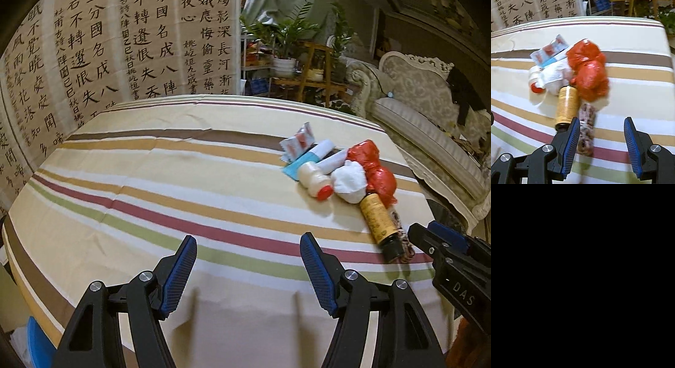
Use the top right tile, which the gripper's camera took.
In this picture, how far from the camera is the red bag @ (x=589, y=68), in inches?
6.8
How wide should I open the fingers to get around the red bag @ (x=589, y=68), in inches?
1.7
